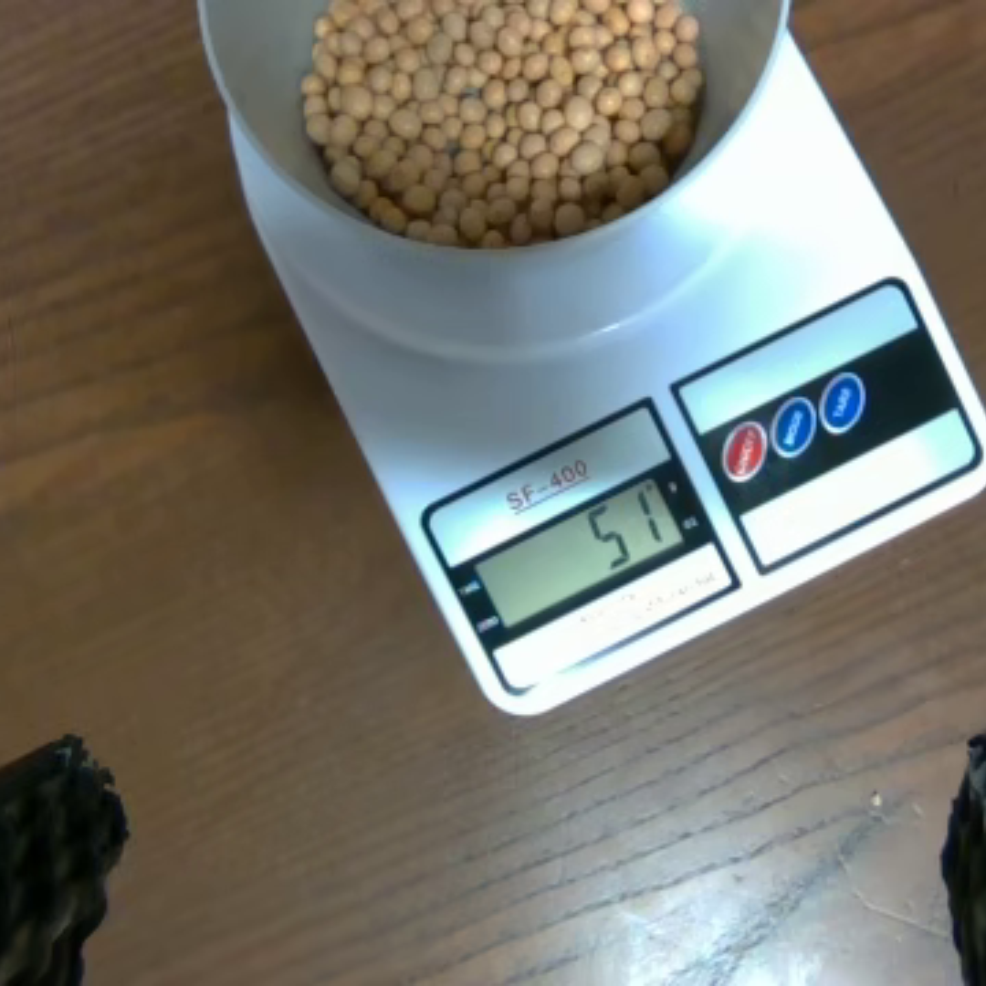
Compute the distance between the fingertips and the pale blue-grey bowl at (475, 288). 139 millimeters.
Compute the distance between the fingertips and the white digital scale at (858, 508). 165 millimeters.
